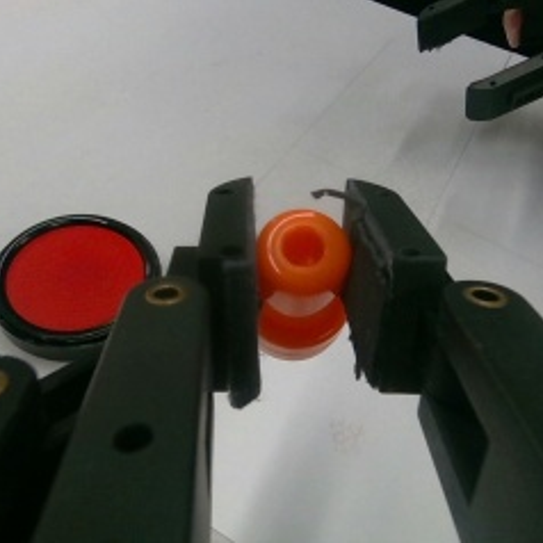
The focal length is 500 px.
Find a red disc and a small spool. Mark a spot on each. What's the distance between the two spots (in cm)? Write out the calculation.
Red disc: at (74, 272), depth ~ 20.6 cm
Small spool: at (302, 240), depth ~ 10.5 cm
Gap in the image plane ~ 8.7 cm
Depth gap = 20.6 - 10.5 = 10.1 cm
Straight-line distance = sqrt(gap in the image plane**2 + depth gap**2) = sqrt(8.7**2 + 10.1**2) = 13.3 cm
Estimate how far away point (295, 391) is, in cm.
20.1
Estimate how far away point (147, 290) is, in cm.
7.8
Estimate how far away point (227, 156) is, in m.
0.29
